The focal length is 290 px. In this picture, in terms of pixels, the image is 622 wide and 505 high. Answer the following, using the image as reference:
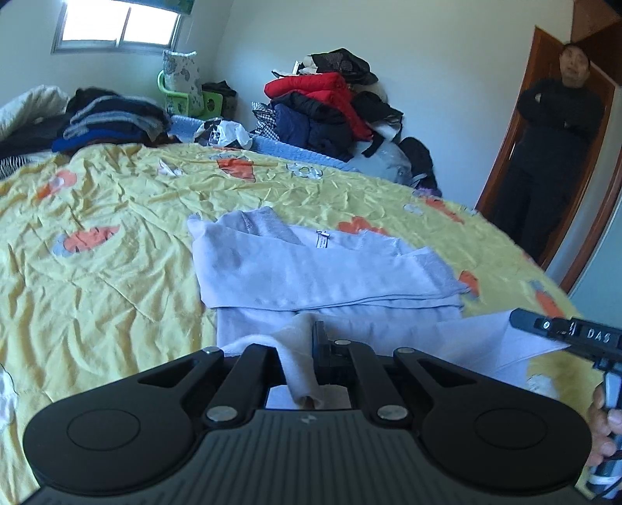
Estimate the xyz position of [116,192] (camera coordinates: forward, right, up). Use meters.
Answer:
(0.387, -0.310, 0.107)

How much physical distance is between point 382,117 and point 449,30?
1.016 meters

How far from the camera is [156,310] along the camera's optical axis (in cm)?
24.1

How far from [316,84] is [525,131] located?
115.6cm

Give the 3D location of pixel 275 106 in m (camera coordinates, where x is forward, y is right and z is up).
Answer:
(1.574, -0.203, 0.915)

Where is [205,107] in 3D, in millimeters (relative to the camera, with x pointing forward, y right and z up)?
(1994, -823, 1204)

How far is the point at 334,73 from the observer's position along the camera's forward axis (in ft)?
4.570

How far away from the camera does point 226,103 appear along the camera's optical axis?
7.200ft

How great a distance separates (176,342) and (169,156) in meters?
0.494

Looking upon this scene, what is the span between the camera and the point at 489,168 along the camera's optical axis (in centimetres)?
183.9

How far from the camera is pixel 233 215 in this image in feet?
1.253

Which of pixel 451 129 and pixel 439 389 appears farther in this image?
pixel 451 129

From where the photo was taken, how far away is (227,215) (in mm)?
375

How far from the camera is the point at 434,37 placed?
5.113 ft

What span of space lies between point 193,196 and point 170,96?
1.800 metres

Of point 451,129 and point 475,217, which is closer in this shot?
point 475,217

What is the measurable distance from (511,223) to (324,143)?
1.090m

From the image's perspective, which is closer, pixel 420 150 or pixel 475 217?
pixel 475 217

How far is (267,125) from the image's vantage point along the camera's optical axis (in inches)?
62.06

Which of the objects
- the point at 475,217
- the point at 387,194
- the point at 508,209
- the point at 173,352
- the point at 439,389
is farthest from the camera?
the point at 508,209

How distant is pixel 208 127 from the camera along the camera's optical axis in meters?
0.797

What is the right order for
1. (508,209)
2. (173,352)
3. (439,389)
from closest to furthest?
(439,389)
(173,352)
(508,209)

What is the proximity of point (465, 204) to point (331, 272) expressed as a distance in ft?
6.885
